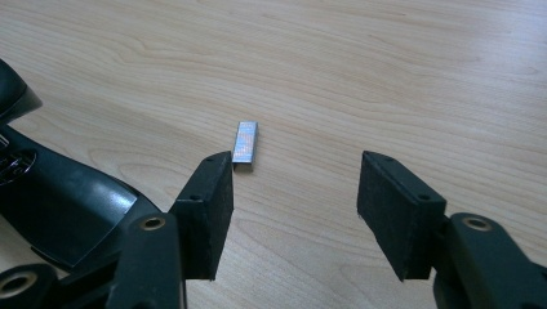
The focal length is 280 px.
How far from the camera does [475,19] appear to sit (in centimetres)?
28.7

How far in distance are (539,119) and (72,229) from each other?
0.300 m

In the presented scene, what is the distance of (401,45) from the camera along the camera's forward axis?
260 millimetres

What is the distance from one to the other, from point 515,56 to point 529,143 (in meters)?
0.111

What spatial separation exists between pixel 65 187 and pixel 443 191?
0.215m

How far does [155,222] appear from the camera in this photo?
0.068 metres

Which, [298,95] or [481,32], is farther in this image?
[481,32]

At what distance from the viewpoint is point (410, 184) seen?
0.250 feet

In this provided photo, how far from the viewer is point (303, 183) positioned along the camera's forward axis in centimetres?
16.9

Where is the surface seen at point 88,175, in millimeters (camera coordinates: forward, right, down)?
(159, -106, 12)

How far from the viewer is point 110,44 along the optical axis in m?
0.280

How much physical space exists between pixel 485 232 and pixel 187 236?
0.228 feet

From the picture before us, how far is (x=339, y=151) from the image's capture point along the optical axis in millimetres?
184

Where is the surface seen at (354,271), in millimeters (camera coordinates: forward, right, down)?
(136, 40, 57)

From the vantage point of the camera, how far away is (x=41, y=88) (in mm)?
238

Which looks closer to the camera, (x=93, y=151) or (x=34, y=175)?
(x=34, y=175)

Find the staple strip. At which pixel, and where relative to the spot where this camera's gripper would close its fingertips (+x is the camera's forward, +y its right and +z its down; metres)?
[245,146], offset (0.064, -0.026, -0.012)

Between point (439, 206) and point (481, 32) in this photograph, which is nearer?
point (439, 206)
